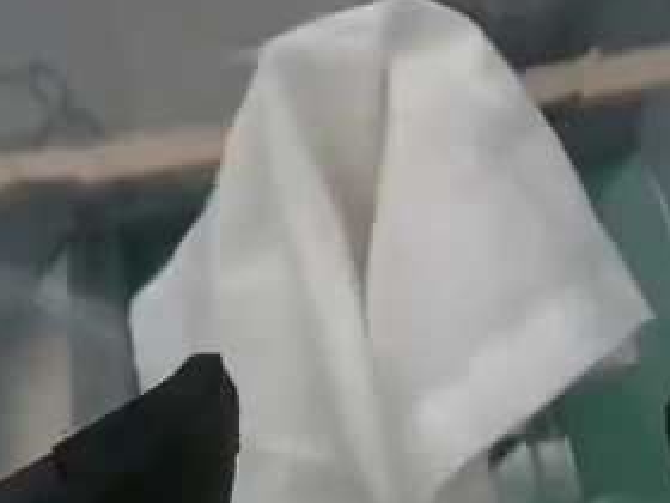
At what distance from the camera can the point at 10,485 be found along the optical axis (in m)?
0.070

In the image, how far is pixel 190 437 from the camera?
0.277 feet

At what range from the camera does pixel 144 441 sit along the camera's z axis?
0.078 m

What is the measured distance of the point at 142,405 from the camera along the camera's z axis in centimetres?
8.8

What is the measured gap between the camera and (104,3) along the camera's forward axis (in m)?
0.181

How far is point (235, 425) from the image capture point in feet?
0.334

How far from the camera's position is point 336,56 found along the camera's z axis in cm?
18.0

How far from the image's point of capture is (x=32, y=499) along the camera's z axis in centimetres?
6.7

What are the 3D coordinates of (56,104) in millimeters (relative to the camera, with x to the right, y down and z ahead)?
(-73, -39, 208)

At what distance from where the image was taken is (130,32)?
0.622 ft

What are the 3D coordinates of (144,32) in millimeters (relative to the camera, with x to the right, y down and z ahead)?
(-46, -53, 190)

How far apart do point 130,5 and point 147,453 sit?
135 millimetres

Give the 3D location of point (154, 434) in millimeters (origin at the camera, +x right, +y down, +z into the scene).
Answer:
(-18, 19, 79)
